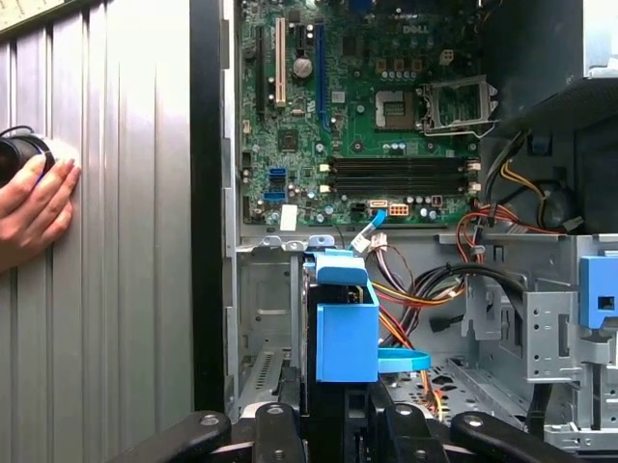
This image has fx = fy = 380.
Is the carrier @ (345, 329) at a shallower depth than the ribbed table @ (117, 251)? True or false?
true
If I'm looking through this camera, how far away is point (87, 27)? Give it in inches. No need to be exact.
16 in
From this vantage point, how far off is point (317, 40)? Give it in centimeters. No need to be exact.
39 cm
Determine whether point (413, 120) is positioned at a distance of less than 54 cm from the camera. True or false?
true
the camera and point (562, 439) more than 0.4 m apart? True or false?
false
